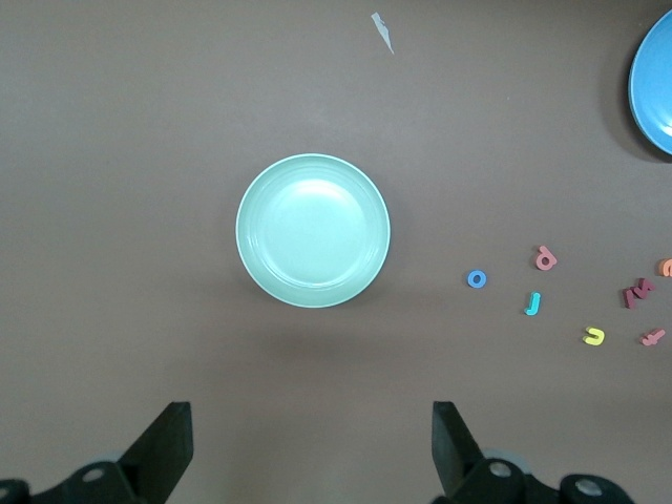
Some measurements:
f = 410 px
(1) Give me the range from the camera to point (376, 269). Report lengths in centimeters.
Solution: 52.9
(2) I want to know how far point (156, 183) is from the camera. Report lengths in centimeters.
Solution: 53.4
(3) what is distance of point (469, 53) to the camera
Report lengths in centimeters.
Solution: 51.7
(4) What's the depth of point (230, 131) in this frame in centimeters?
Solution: 52.6
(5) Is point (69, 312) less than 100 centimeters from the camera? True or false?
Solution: true
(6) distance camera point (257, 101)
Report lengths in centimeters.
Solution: 52.1
